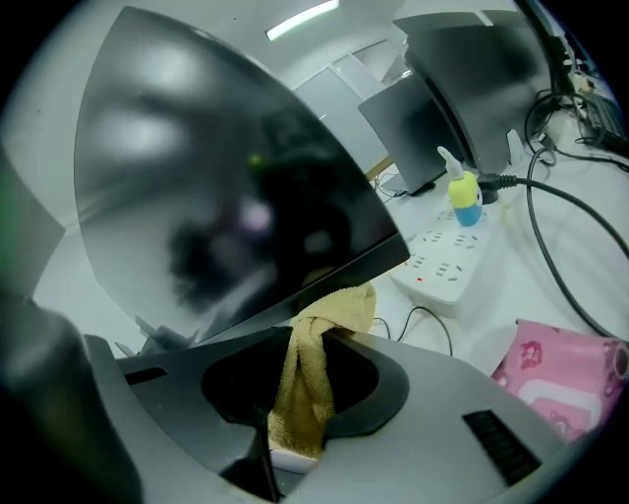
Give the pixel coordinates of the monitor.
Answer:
[226, 177]

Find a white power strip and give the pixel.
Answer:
[442,264]

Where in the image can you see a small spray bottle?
[464,197]

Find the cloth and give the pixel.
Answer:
(313, 374)

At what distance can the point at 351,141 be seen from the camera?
1.899 m

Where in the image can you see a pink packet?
(565, 379)

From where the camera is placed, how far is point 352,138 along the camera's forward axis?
73.95 inches
